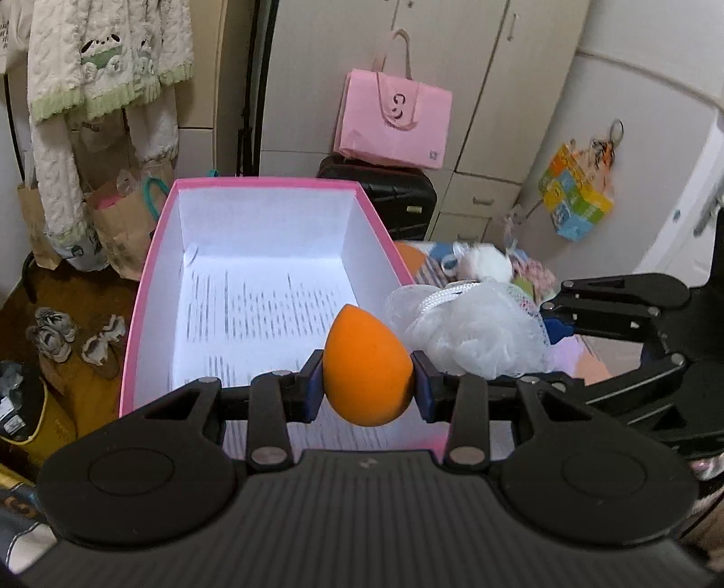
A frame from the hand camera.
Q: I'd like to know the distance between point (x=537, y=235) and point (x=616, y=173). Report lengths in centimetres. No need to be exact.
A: My estimate is 45 centimetres.
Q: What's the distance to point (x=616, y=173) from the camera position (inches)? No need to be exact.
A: Approximately 31 inches.
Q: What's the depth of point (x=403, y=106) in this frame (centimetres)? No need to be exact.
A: Roughly 88 centimetres.
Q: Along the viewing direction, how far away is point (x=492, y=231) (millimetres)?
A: Looks like 1374 millimetres.
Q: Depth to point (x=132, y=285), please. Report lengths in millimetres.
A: Close to 1073 millimetres.
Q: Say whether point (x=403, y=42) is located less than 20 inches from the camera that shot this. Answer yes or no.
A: no
